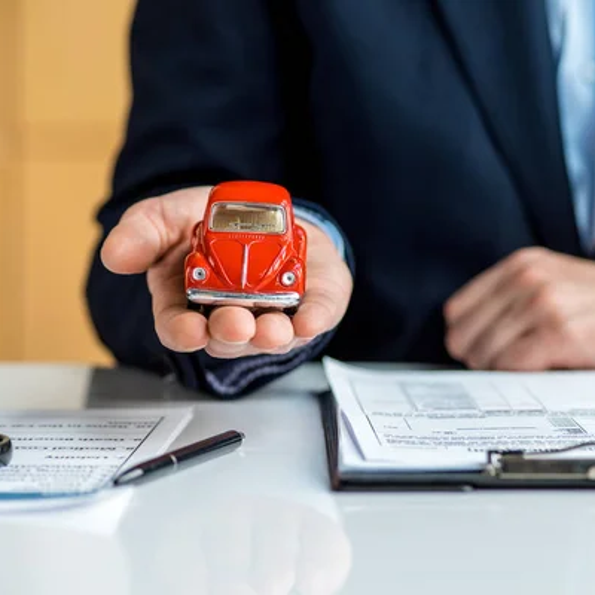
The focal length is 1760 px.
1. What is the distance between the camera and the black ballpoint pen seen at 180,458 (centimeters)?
I'd say 77 centimeters.
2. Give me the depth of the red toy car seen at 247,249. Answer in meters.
It's 0.83 meters away.
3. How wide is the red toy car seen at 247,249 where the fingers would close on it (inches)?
It measures about 2 inches.
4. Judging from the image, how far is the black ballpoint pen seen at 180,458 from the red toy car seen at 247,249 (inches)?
Straight line: 5 inches.
